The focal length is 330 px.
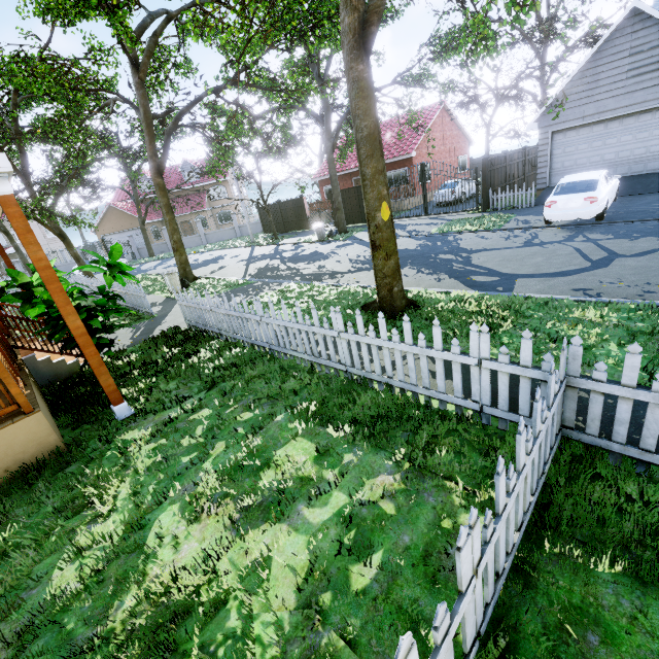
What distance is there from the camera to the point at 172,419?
15.8 ft

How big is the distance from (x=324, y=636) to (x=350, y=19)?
749 cm

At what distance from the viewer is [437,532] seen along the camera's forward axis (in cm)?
263

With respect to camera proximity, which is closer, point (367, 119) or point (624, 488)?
point (624, 488)

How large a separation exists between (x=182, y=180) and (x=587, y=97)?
4180cm

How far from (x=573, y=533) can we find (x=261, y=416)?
3.47 meters

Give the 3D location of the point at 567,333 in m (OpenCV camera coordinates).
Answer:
(3.75, 0.06, 5.18)

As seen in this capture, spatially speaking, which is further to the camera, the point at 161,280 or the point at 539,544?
the point at 161,280

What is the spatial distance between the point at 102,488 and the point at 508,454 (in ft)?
14.7

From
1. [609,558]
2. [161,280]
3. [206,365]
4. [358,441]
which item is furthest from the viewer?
[161,280]

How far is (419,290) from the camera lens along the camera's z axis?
8469 mm

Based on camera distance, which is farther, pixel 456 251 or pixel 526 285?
pixel 456 251

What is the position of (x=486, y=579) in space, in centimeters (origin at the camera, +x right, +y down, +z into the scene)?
(92, 147, 194)

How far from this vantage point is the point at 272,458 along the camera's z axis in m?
3.75

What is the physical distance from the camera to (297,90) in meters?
12.9

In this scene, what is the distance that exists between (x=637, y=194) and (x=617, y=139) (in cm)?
288

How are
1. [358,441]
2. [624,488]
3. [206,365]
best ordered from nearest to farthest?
[624,488]
[358,441]
[206,365]

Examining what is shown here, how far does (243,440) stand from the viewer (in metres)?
4.15

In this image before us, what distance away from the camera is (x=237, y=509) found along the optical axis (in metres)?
3.22

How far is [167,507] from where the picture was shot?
3418mm

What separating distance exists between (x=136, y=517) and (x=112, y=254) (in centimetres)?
553

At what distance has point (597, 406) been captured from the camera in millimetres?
2850

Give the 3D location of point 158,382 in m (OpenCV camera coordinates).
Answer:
(-3.24, 1.00, 6.22)
